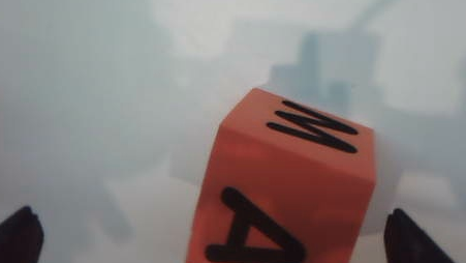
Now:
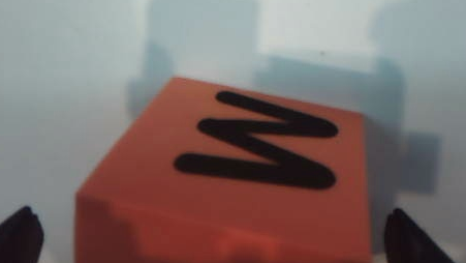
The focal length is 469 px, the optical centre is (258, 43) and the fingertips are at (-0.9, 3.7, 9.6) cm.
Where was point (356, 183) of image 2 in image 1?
[367, 154]
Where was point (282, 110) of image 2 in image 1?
[323, 116]
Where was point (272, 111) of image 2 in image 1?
[314, 113]
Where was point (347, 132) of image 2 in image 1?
[364, 134]
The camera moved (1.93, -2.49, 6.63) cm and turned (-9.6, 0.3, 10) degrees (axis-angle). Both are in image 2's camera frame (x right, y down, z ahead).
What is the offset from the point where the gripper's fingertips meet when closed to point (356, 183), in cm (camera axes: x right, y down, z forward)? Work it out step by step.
In image 1: (367, 154)
Lens distortion: small
Corrected for the turn = (367, 154) rotated by (9.6, -0.3, -10) degrees = (373, 54)
Parallax in y = 54 - 183 = -129 px
Pixels from centre = 54 - 43 = 11 px
Depth = (focal length * move down - pixels from centre * move ahead) / parallax = (469 * (-2.49) - 11 * 6.63) / (-129) = (-1167.81 - 72.93) / (-129) = -1240.74 / (-129) = 9.6 cm
Right of the camera = (x - centre x) * depth / focal length = (356 - 258) * 9.6 / 469 = 2.0 cm
Down from the camera = (y - centre y) * depth / focal length = (183 - 43) * 9.6 / 469 = 2.9 cm
From the fingertips = (right, down, depth) - fingertips = (2.0, 2.9, 9.6) - (-0.9, 3.7, 9.6) = (2.9, -0.8, 0.0) cm
Between the fingers? maybe
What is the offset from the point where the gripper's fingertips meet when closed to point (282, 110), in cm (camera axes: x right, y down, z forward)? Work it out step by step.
In image 1: (323, 116)
Lens distortion: small
Corrected for the turn = (323, 116) rotated by (9.6, -0.3, -10) degrees = (325, 25)
Parallax in y = 25 - 110 = -85 px
Pixels from centre = 25 - 43 = -18 px
Depth = (focal length * move down - pixels from centre * move ahead) / parallax = (469 * (-2.49) - (-18) * 6.63) / (-85) = (-1167.81 - (-119.34)) / (-85) = -1048.47 / (-85) = 12.3 cm
Right of the camera = (x - centre x) * depth / focal length = (282 - 258) * 12.3 / 469 = 0.6 cm
Down from the camera = (y - centre y) * depth / focal length = (110 - 43) * 12.3 / 469 = 1.8 cm
From the fingertips = (right, down, depth) - fingertips = (0.6, 1.8, 12.3) - (-0.9, 3.7, 9.6) = (1.5, -1.9, 2.7) cm
Between the fingers? no
